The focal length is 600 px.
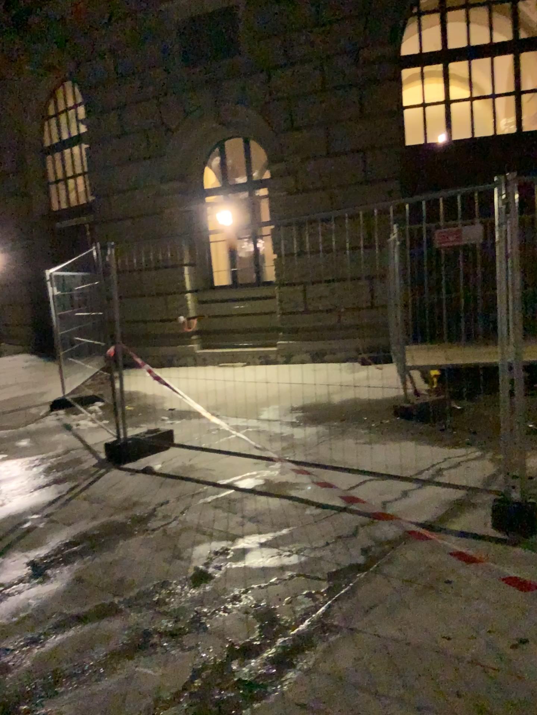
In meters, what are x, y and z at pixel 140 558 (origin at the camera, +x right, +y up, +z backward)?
(-0.71, -1.16, -3.31)

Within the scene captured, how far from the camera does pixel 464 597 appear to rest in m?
2.64

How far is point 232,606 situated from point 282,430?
180 centimetres

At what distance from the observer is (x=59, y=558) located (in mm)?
3385

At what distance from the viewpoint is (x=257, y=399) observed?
4.53 meters

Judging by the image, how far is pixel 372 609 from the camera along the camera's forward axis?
2.63 meters

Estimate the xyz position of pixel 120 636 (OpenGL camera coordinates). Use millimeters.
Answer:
(-634, -1240, -2570)

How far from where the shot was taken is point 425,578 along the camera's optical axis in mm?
2844

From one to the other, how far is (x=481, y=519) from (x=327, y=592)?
103 cm

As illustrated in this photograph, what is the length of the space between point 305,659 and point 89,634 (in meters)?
0.97

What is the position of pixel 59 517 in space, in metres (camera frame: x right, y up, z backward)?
(-1.41, -1.13, -4.03)

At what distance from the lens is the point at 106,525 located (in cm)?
383

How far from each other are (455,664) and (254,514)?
1.79m

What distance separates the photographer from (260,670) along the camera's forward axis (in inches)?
90.0

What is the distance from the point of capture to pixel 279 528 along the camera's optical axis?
359 cm

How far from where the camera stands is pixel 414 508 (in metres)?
3.62
